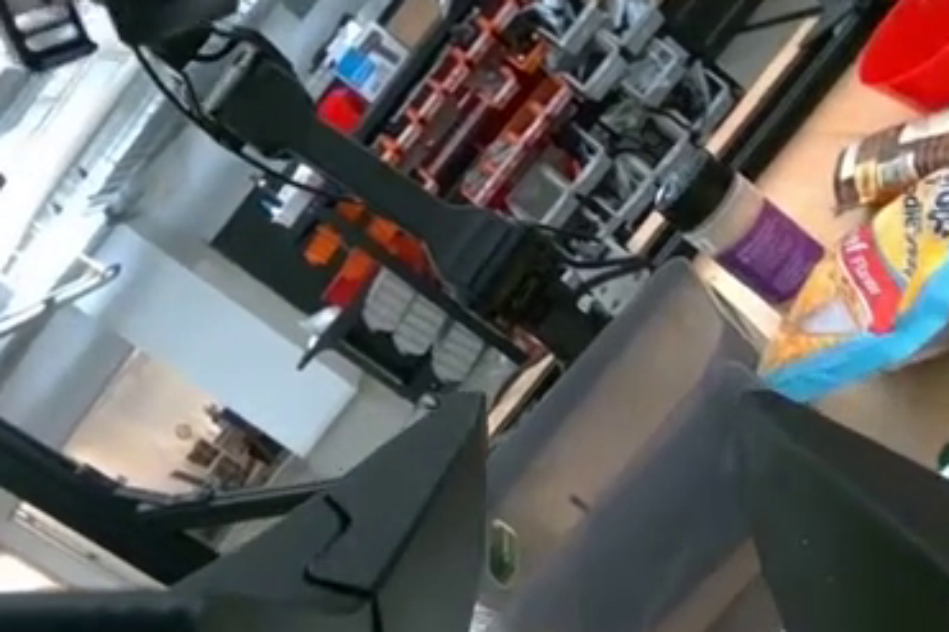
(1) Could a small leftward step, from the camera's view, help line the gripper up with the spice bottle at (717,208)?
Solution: no
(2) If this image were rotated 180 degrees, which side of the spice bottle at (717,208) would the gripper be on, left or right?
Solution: right
